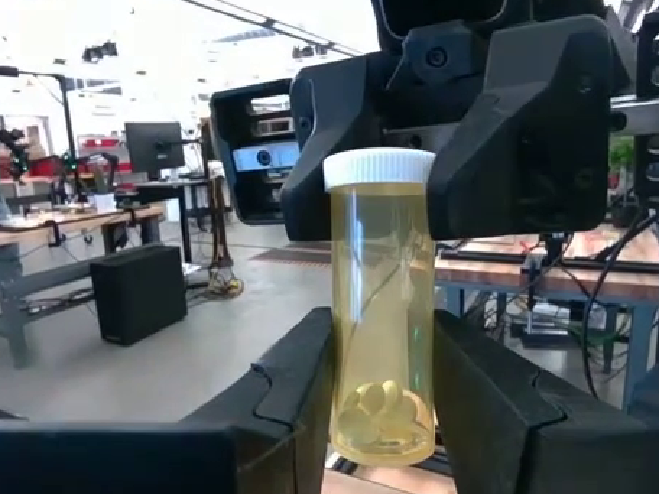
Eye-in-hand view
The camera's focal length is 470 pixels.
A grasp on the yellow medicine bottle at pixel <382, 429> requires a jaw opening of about 2.0 cm.
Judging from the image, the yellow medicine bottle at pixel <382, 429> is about 6.3 cm long.
